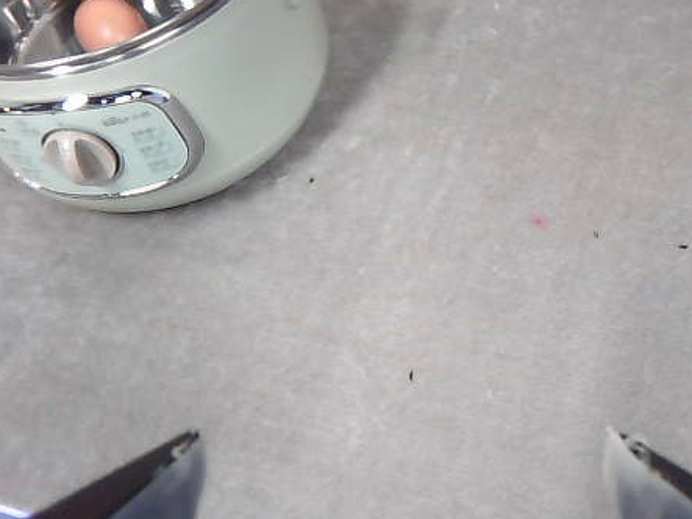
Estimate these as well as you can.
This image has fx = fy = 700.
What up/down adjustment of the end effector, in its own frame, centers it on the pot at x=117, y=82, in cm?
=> Move 5.2 centimetres up.
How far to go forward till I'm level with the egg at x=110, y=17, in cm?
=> Around 37.5 centimetres to go.
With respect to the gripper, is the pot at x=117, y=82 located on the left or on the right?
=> Looks like left.
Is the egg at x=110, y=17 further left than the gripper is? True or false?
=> True.
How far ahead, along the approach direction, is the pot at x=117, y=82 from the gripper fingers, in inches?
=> Approximately 10.6 inches.
